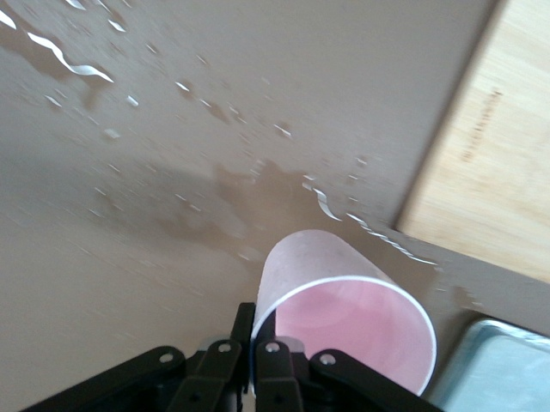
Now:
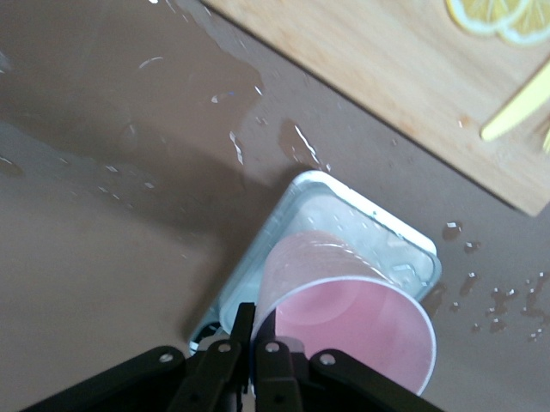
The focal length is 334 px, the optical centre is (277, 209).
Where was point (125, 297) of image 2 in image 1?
out of view
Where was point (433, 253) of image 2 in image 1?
out of view
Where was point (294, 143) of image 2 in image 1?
[462, 299]
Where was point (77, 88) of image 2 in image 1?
hidden
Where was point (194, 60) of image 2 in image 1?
[398, 264]
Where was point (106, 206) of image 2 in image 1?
hidden
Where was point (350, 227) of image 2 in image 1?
[520, 355]
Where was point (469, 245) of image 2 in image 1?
out of view
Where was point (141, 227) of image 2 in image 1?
hidden
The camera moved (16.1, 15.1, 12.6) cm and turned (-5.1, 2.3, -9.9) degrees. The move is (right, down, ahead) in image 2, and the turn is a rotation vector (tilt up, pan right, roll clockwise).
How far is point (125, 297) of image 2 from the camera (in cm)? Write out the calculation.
In image 1: out of view, so can't triangulate
Depth ≈ 29.3 cm
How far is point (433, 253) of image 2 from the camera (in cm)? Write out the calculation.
In image 1: out of view, so can't triangulate
Depth ≈ 26.9 cm
